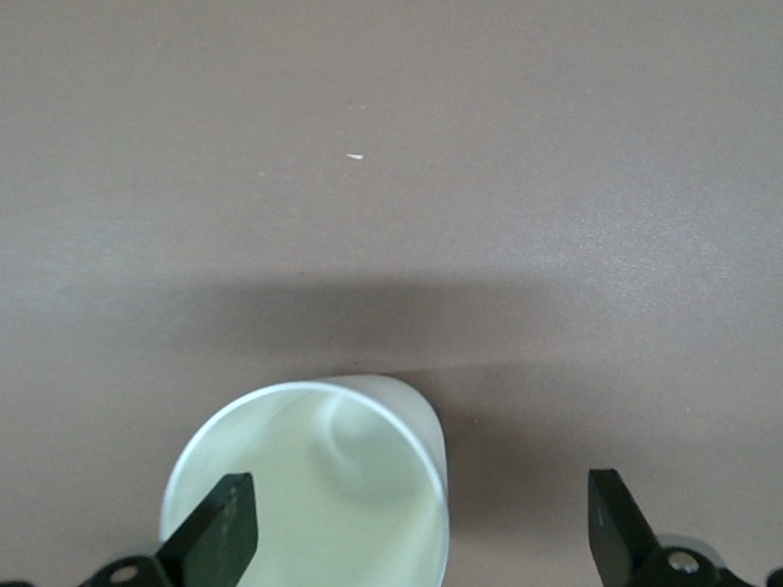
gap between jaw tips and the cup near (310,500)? 6.5 cm away.
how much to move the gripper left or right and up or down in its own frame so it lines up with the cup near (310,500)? Go 4.3 cm to the left and 2.8 cm down.
